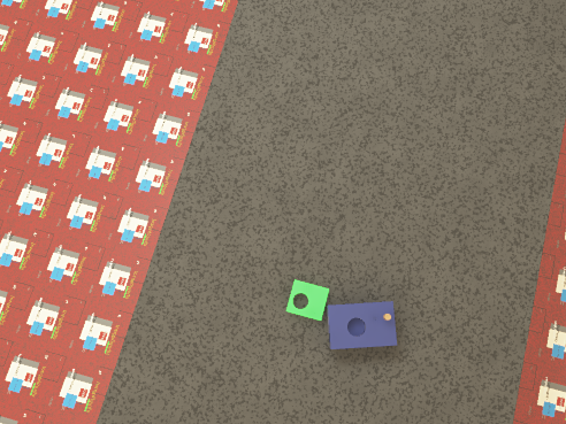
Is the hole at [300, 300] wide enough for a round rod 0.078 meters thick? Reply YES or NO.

NO

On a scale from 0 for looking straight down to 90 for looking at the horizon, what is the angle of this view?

roughly 14 deg

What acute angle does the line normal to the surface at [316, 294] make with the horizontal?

roughly 90 deg

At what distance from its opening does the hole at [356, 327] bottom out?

roughly 0.019 meters

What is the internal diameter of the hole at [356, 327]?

roughly 0.039 meters

